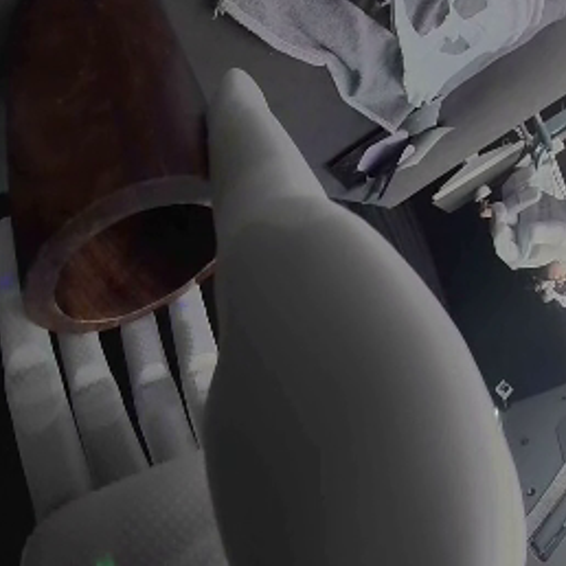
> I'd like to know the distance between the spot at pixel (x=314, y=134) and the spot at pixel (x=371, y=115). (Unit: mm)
65 millimetres
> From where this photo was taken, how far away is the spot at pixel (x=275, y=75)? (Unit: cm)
20.7 centimetres
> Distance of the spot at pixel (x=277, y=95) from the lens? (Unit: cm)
22.9 centimetres
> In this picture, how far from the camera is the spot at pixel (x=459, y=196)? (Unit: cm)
167.2 centimetres
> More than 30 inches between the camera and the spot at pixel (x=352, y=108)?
No
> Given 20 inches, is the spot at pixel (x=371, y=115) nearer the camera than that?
Yes
